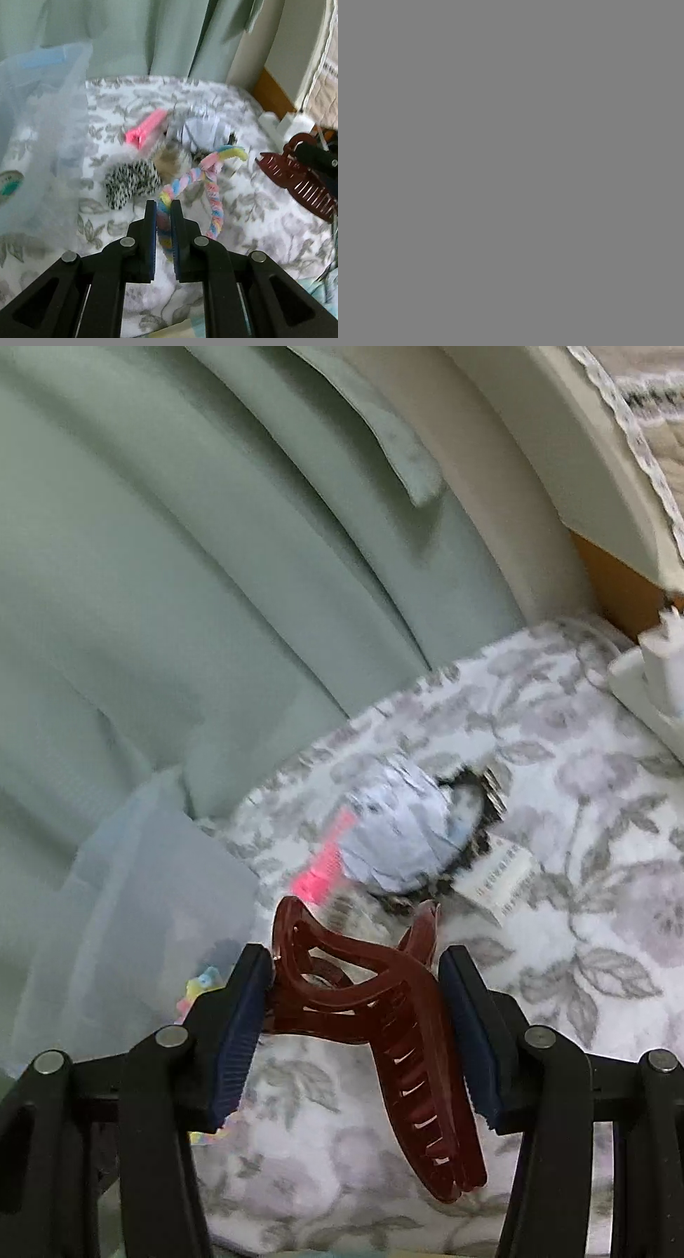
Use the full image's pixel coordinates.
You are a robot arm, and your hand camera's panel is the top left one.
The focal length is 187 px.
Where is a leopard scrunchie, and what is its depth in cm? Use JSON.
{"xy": [131, 184], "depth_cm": 23.5}
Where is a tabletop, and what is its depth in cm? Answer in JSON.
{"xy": [246, 222], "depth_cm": 25.8}
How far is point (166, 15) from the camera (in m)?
0.331
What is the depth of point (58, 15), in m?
0.292
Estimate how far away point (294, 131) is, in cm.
34.0
